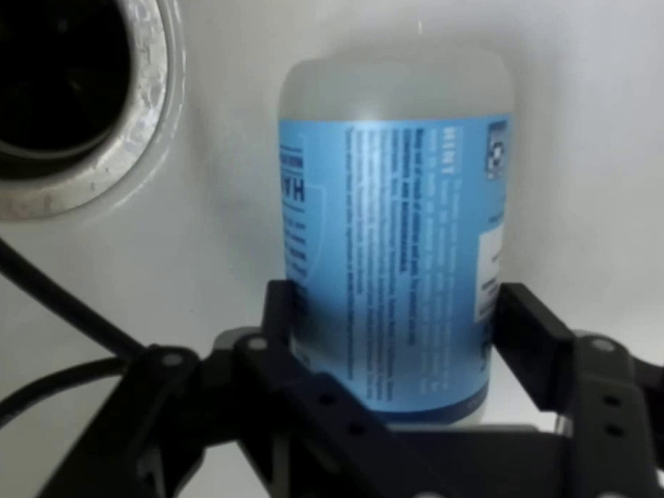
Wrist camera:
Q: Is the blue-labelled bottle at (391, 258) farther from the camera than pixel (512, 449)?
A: Yes
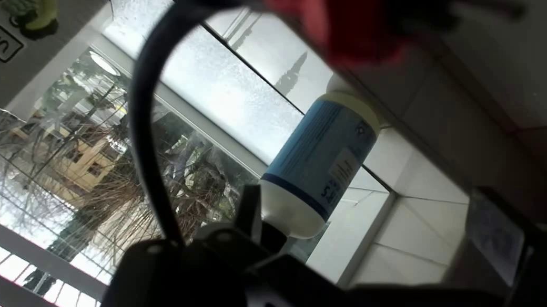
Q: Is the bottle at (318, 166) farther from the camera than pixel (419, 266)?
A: No
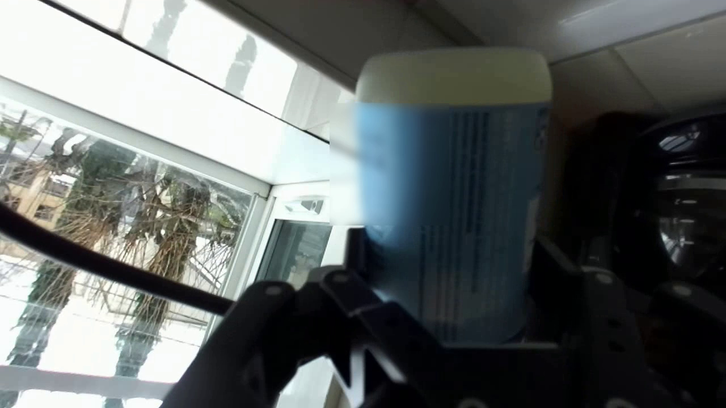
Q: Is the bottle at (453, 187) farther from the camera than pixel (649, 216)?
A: No
